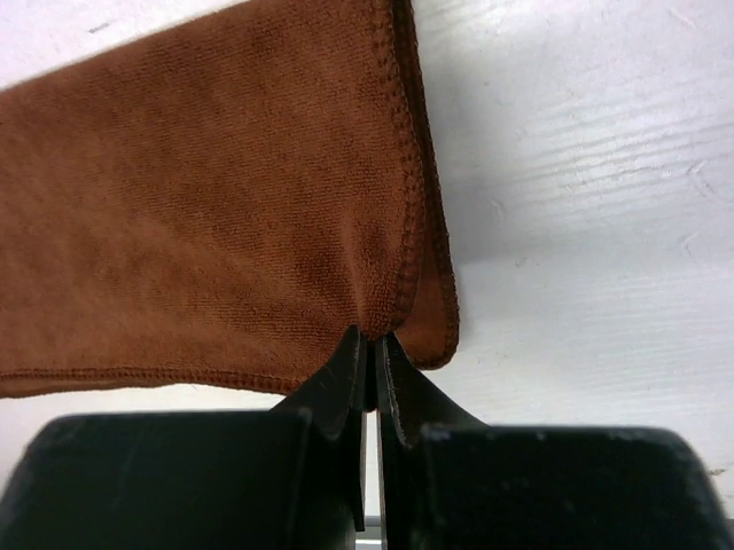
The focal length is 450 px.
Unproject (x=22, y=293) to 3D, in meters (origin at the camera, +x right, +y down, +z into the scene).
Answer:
(-0.179, 0.006, 0.225)

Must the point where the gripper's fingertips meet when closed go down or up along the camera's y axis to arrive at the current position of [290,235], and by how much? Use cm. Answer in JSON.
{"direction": "up", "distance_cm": 3.5}

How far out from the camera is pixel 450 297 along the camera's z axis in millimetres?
172

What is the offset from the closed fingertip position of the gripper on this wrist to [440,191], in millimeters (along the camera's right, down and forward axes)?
(25, -50, 13)

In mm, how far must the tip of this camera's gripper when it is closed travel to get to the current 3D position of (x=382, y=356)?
37

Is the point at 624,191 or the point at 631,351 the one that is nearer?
the point at 624,191

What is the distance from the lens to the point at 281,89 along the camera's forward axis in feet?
0.478

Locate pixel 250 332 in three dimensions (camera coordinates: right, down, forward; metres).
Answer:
(-0.052, 0.021, 0.188)

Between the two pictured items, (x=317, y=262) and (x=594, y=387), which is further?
(x=594, y=387)

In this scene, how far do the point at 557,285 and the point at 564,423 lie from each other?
0.149m

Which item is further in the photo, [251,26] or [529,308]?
[529,308]

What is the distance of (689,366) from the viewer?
175mm

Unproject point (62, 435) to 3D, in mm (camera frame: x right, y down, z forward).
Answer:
(-23, 11, 33)

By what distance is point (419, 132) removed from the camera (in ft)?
0.484

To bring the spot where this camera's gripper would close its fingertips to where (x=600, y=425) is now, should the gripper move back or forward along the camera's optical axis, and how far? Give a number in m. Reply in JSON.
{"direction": "back", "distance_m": 0.116}

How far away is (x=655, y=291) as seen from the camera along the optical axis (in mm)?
164

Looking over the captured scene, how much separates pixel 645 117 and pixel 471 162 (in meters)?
0.055

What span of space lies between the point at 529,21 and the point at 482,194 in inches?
2.17

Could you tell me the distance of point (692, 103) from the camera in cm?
13.5

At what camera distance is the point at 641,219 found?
15.4cm

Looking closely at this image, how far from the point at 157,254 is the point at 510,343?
152 millimetres

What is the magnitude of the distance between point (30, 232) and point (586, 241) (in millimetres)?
241

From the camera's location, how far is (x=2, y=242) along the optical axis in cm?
21.5

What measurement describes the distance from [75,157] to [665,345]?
0.246 metres

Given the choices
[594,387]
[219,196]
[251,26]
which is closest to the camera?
[251,26]

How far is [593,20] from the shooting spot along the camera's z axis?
13.1 cm

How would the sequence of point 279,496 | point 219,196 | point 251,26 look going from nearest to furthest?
point 279,496 < point 251,26 < point 219,196
